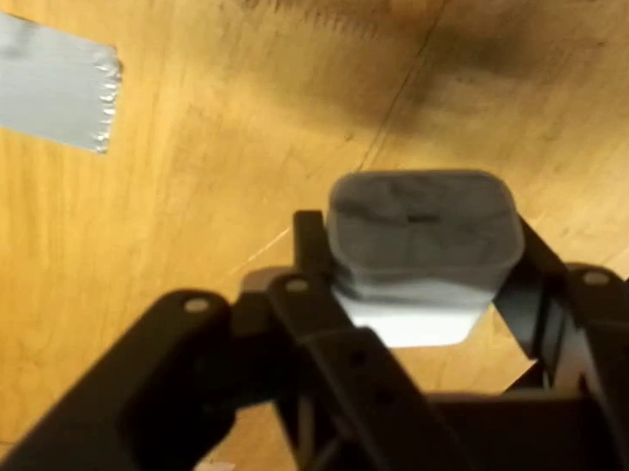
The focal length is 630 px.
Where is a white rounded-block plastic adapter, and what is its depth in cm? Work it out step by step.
Pixel: (424, 227)
Edges: (335, 260), (521, 255)
Size in pixels = sqrt((521 - 335)**2 + (260 - 255)**2) = 186 px
True size ~ 4.2 cm
Distance from the camera = focal length * true size / size in pixels = 630 * 4.2 / 186 = 14.2 cm
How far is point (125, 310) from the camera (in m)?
0.311
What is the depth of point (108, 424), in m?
0.086
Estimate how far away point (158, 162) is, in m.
0.243
